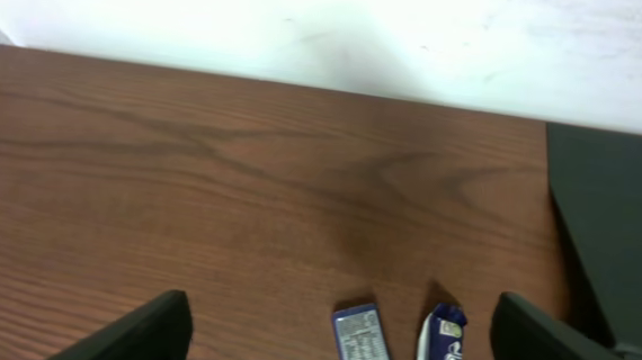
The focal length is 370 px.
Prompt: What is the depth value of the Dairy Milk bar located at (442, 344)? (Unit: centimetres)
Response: 28.4 cm

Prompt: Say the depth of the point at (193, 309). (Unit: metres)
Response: 0.336 m

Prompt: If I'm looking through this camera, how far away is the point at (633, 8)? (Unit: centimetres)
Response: 30.8 cm

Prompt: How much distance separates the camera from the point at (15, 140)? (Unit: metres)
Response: 0.435 m

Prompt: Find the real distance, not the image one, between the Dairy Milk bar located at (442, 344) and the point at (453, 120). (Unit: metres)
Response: 0.240 m

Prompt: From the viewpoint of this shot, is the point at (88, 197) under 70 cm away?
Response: yes

